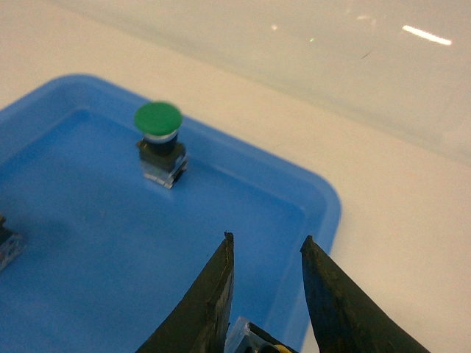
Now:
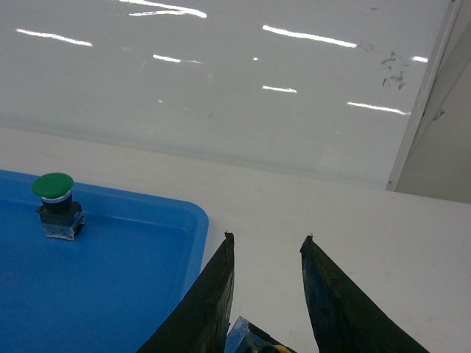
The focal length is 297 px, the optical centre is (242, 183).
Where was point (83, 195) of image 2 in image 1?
[190, 134]
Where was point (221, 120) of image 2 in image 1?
[378, 64]
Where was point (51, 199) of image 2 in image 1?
[154, 138]
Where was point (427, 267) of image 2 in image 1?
out of view
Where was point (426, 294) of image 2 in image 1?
out of view
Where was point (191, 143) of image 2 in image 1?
[326, 89]
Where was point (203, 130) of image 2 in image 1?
[348, 73]
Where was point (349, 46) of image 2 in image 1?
out of view
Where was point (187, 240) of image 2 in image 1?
[303, 223]
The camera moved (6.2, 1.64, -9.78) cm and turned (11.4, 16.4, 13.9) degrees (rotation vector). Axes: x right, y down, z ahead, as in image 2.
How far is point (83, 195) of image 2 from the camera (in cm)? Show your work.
In image 1: (190, 134)
Lens distortion: small
With the camera's turn undone = (190, 134) rotated by (-11.4, -16.4, -13.9) degrees = (92, 218)
Disparity in y = 218 - 195 = 23 px
Pixels from centre = 218 - 183 = 35 px
Depth = (focal length * move down - pixels from centre * move ahead) / disparity = (297 * 1.64 - 35 * (-9.78)) / 23 = (487.08 - (-342.3)) / 23 = 829.38 / 23 = 36.1 cm
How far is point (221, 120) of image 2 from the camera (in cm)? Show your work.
In image 1: (378, 64)
Lens distortion: small
With the camera's turn undone = (378, 64) rotated by (-11.4, -16.4, -13.9) degrees = (259, 118)
Disparity in x = 259 - 221 = 38 px
Pixels from centre = 259 - 242 = 17 px
Depth = (focal length * move right - pixels from centre * move ahead) / disparity = (297 * 6.2 - 17 * (-9.78)) / 38 = (1841.4 - (-166.26)) / 38 = 2007.66 / 38 = 52.8 cm
